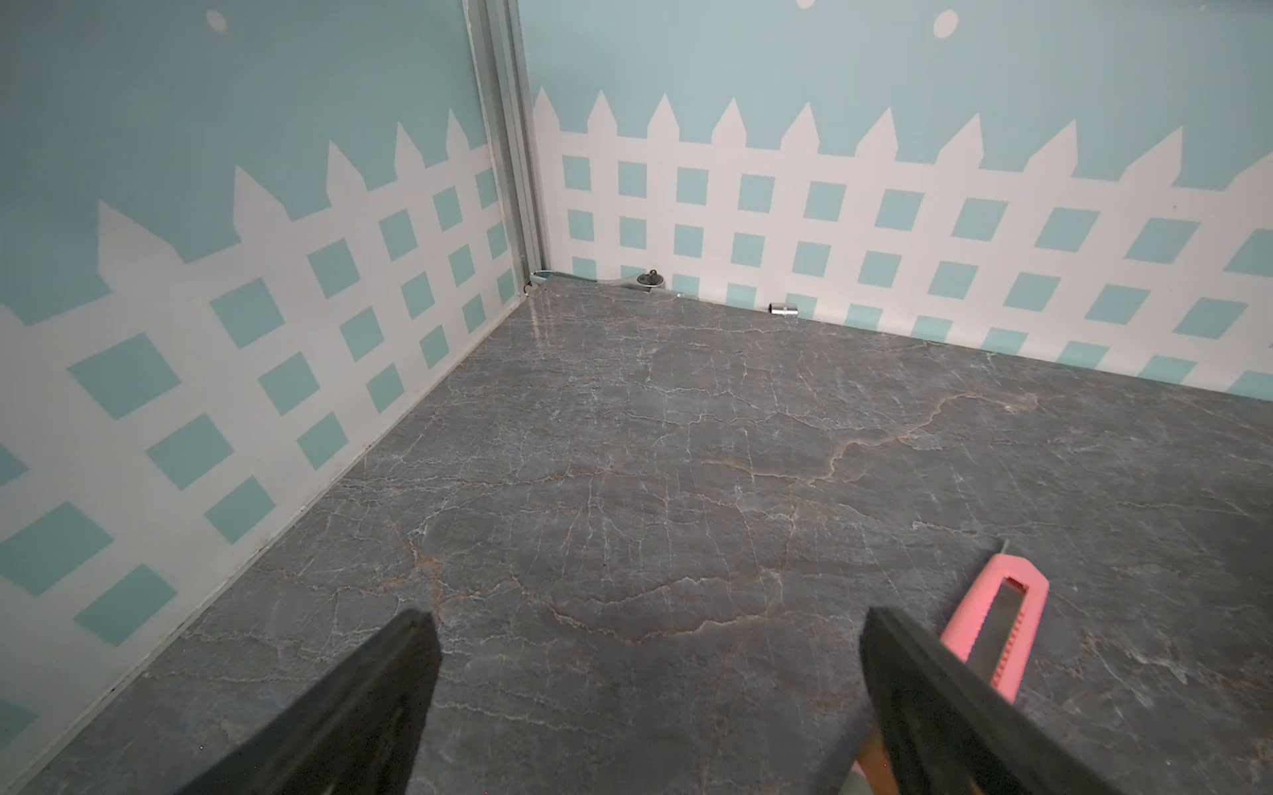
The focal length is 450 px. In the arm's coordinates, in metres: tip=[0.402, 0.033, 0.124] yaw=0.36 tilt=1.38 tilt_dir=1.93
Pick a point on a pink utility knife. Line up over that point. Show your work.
Pink utility knife: at (998, 620)
Where the gripper would land: (641, 794)
Gap right in the image ≈ 0.162 m
Gap up in the image ≈ 0.055 m
Image right, in the arm's axes = (cos(yaw), sin(yaw)) = (cos(0.36), sin(0.36)) = (0.936, 0.352)
Image up, in the arm's axes = (-sin(yaw), cos(yaw)) = (-0.352, 0.936)
Move = gap right × image right + gap up × image up = 0.162 × (0.936, 0.352) + 0.055 × (-0.352, 0.936) = (0.132, 0.109) m
Target = tip + move = (0.402, 0.033) + (0.132, 0.109) = (0.534, 0.142) m
Distance to move = √(0.132² + 0.109²) = 0.171 m
Lined up before moving (within 0.02 m)? 0.171 ≥ 0.02, so no
